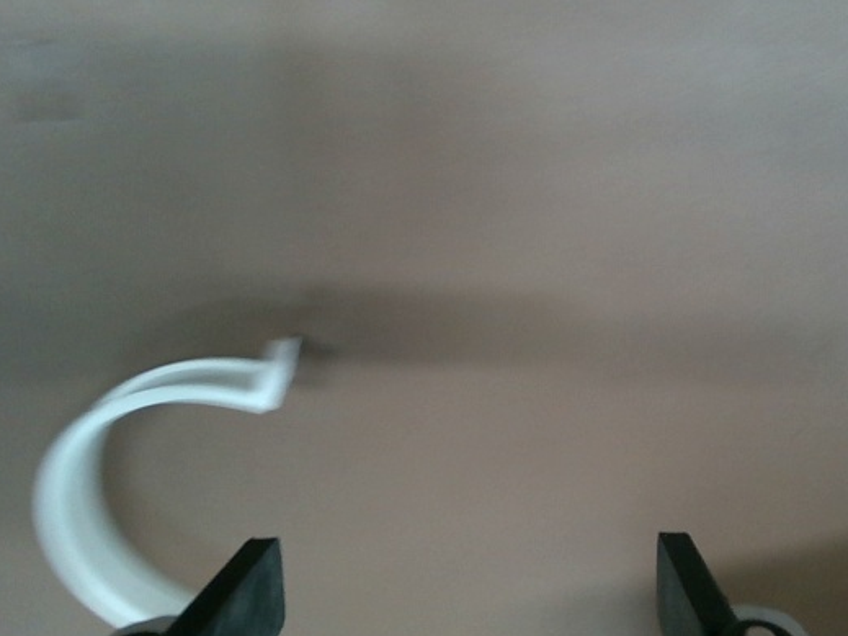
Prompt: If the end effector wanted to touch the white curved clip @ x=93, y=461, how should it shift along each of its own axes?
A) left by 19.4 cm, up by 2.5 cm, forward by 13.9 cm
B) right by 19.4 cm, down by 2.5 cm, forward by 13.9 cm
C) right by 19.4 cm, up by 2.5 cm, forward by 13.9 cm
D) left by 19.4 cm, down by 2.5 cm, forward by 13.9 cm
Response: D

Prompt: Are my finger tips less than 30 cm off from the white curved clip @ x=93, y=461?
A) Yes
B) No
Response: A

